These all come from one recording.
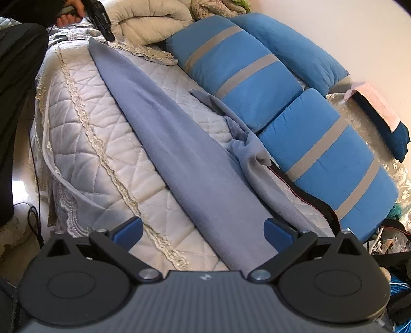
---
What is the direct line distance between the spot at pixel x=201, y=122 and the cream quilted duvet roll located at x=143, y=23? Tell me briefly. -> Just about 54.8 cm.
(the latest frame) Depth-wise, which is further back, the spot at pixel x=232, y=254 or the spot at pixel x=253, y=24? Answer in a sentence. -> The spot at pixel x=253, y=24, it's more distant.
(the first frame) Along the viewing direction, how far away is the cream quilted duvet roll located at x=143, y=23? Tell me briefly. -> 55.0 cm.
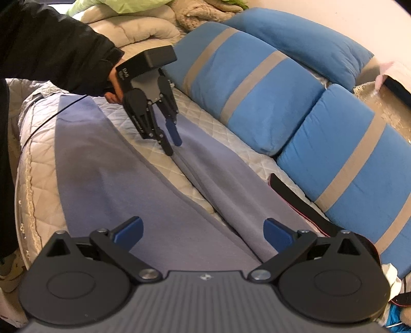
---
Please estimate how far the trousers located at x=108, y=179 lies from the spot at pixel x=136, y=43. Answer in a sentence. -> That's roughly 60.2 cm.
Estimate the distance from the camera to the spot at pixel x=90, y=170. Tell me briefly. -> 25.1 cm.
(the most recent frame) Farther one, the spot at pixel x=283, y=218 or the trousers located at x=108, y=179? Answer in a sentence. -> I think the spot at pixel x=283, y=218.
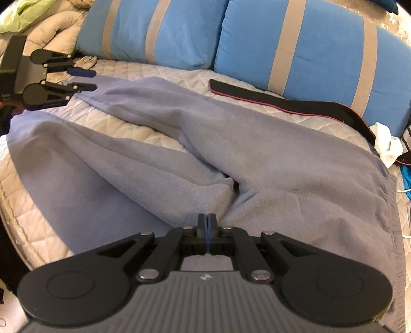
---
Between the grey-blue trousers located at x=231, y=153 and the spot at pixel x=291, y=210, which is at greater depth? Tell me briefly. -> Looks like the grey-blue trousers located at x=231, y=153.
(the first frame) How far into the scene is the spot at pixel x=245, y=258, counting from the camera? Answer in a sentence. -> The spot at pixel x=245, y=258 sits about 20.6 cm away.
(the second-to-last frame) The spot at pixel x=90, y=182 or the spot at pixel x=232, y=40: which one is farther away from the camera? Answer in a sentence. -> The spot at pixel x=232, y=40 is more distant.
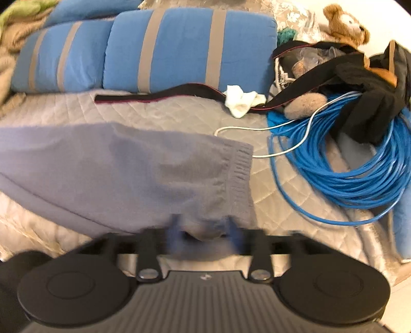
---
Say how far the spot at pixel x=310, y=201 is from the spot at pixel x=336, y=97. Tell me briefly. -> Straight line: 30.4 cm.
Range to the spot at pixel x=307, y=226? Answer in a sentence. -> I'd estimate 22.6 cm.
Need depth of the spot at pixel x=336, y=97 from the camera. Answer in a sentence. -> It's roughly 36.2 cm from the lens.
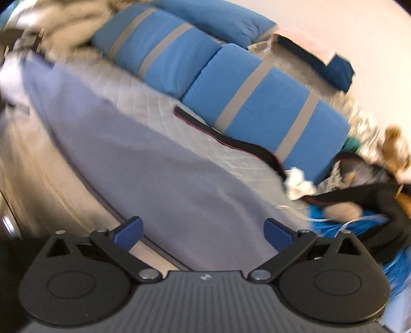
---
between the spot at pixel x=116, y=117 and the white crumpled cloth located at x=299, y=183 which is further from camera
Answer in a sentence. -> I think the white crumpled cloth located at x=299, y=183.
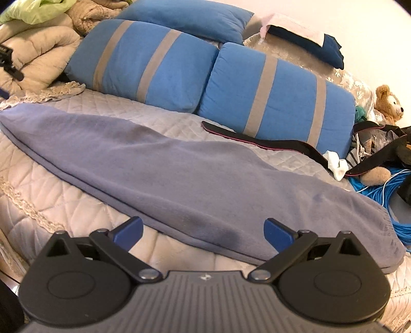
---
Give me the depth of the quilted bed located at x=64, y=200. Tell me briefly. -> 15.6 cm, roughly.
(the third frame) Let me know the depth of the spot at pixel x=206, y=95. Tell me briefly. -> 39.8 cm, roughly.
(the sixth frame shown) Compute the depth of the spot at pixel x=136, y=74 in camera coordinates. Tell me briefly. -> Looks like 57.0 cm.
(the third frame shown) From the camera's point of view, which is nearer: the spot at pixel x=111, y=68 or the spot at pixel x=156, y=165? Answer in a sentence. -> The spot at pixel x=156, y=165 sits closer.
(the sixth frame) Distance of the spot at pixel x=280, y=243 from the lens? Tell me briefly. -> Close to 10.1 cm.
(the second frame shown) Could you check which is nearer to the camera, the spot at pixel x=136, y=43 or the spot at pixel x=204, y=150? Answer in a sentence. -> The spot at pixel x=204, y=150 is the nearer one.
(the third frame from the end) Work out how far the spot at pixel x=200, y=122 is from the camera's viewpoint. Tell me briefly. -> 41.2 cm from the camera.
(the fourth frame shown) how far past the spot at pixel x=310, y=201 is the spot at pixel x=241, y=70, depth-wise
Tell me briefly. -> Looks like 23.6 cm.
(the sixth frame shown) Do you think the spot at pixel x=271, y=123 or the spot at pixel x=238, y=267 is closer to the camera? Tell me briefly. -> Going with the spot at pixel x=238, y=267.
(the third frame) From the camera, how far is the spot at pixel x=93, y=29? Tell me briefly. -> Somewhere near 46.6 cm.
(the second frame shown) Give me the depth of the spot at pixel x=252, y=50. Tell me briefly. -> 52.1 cm or so.
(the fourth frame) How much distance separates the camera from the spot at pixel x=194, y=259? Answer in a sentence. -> I'd say 17.2 cm.
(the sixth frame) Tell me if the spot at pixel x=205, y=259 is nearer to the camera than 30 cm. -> Yes.
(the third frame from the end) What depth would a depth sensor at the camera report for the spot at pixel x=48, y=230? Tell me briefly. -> Close to 18.5 cm.
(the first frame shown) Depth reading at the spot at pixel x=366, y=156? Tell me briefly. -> 50.1 cm from the camera.
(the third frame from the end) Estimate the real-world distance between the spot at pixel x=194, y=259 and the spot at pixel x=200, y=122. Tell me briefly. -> roughly 31.1 cm
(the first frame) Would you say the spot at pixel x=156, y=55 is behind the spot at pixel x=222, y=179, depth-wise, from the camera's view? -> Yes.
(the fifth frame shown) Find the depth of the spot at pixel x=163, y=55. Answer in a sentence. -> It's about 62.6 cm away.
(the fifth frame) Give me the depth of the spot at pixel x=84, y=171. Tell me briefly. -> About 22.1 cm.
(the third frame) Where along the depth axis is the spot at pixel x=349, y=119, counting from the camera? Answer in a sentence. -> I'd say 33.1 cm.
